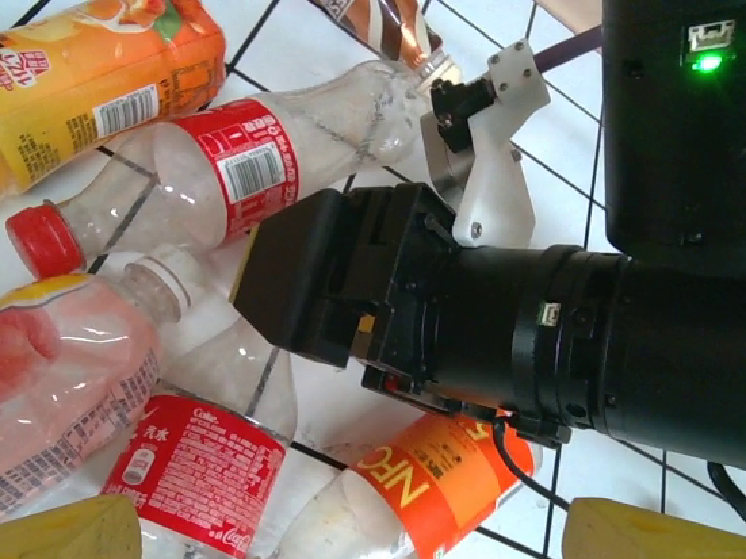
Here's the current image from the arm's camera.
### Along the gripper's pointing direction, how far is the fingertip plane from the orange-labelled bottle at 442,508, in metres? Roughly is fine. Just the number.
0.10

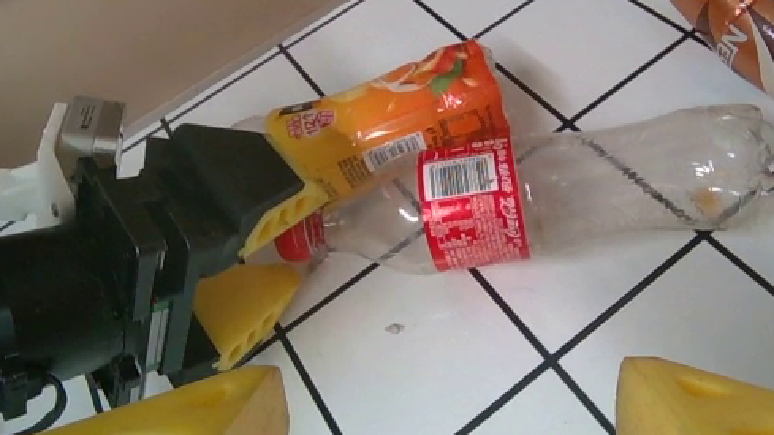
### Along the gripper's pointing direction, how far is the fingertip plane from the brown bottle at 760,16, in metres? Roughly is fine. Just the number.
0.25

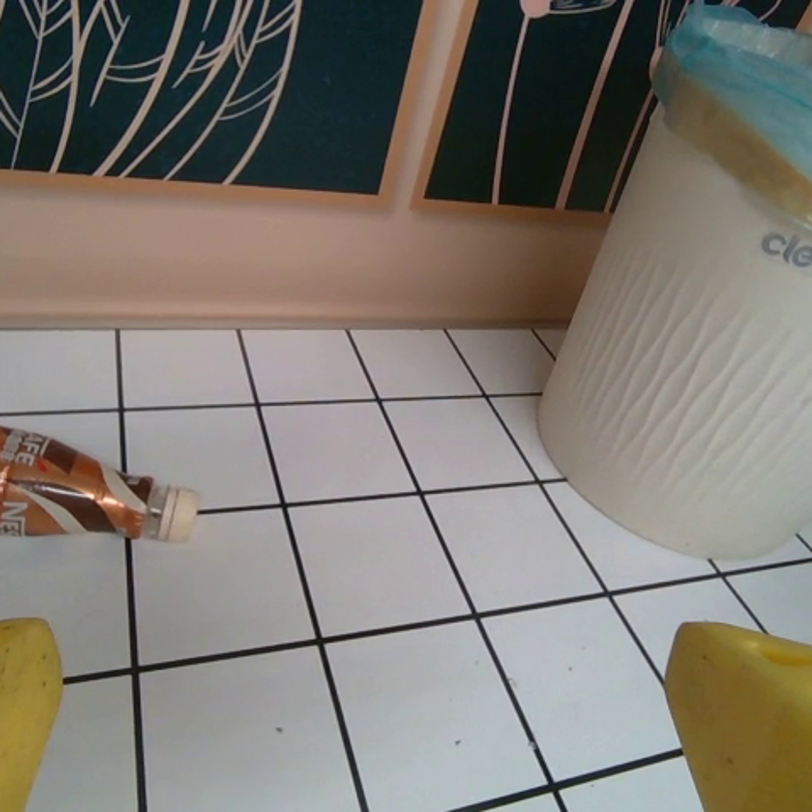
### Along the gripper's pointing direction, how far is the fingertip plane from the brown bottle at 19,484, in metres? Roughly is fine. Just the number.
0.23

